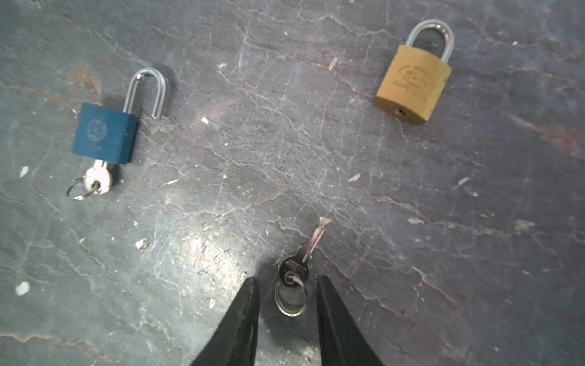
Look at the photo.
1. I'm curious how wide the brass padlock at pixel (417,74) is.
About 1.0 inches.
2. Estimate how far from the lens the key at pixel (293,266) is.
About 3.9 inches.
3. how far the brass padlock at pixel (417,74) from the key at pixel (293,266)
About 3.9 inches.
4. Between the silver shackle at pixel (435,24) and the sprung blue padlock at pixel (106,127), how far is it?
About 6.4 inches.
